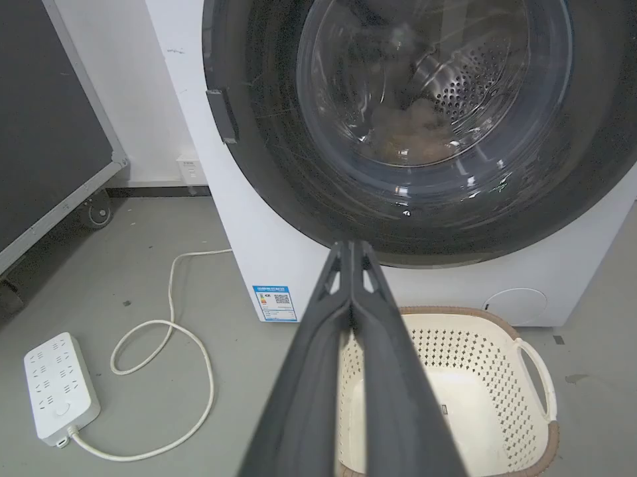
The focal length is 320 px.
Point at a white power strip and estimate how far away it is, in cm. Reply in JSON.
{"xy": [64, 403], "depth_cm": 56.9}
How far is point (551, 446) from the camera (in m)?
0.361
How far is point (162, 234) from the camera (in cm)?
101.5
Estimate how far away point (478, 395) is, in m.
0.556
